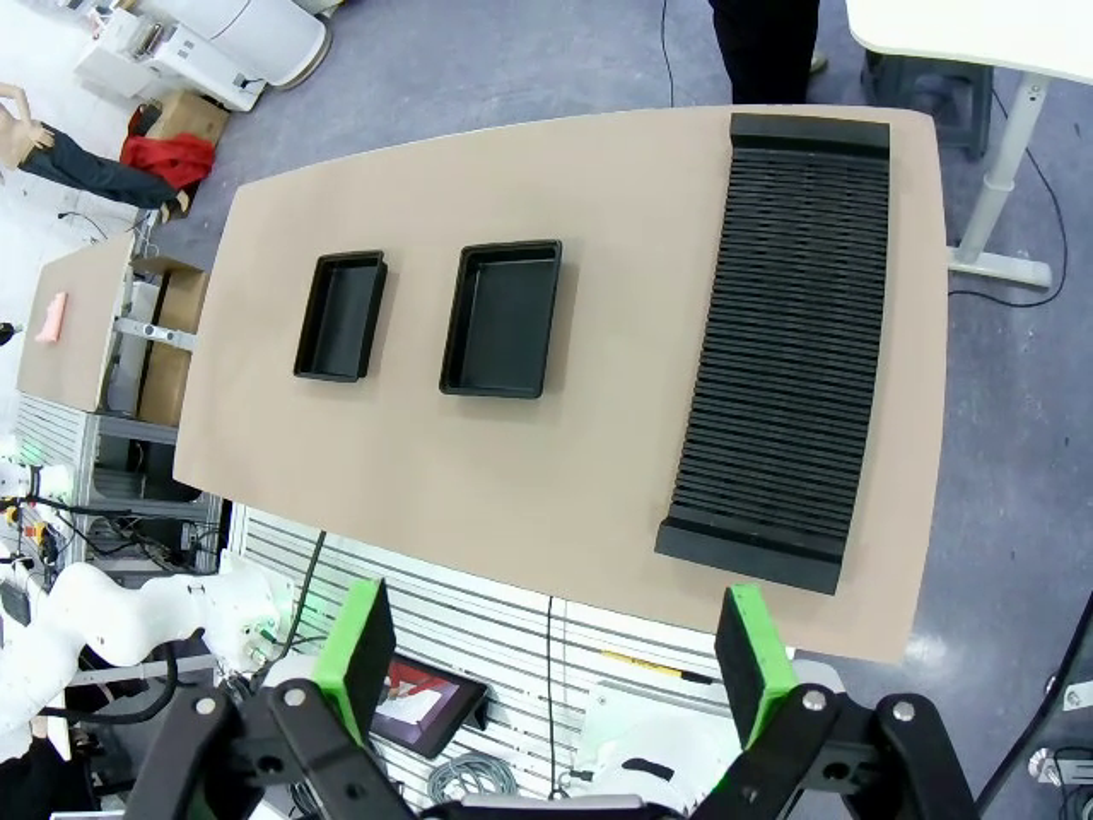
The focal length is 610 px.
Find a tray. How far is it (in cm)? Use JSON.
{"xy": [506, 286], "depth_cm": 74.3}
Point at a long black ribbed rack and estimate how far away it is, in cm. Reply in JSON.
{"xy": [764, 496], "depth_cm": 55.9}
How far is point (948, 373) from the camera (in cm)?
125.4
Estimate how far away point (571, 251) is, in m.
0.712
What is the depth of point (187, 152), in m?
2.474
